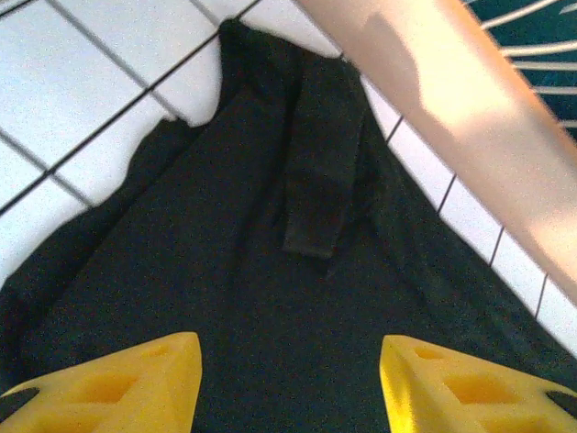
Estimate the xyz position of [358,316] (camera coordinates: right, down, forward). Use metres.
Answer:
(0.063, 0.091, 0.329)

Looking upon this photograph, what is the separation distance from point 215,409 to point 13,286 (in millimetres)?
154

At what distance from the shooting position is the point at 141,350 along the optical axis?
0.257 feet

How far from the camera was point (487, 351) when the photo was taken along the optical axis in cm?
39.0

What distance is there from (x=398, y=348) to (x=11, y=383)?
9.07 inches

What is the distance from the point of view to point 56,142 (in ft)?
0.82

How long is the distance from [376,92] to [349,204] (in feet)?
0.53

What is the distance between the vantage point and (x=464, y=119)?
40.5 cm

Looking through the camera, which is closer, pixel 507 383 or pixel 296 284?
pixel 507 383

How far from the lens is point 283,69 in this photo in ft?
1.06

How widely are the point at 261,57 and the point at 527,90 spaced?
260 mm

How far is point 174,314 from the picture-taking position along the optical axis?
259 mm

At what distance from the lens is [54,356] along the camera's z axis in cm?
21.6

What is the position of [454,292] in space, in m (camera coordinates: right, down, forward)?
(0.176, 0.080, 0.384)

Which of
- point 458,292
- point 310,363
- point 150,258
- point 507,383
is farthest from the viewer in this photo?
point 458,292

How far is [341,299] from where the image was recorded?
32.5 centimetres

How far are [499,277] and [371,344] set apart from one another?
0.672 ft

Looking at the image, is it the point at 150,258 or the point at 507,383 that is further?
the point at 150,258

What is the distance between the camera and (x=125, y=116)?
10.94 inches

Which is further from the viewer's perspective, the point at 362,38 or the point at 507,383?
the point at 362,38

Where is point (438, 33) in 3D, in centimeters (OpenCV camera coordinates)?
(14.8, -18.0, 35.6)

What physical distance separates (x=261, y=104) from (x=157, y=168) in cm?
10.8

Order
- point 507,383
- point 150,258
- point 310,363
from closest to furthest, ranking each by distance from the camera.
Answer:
point 507,383
point 150,258
point 310,363
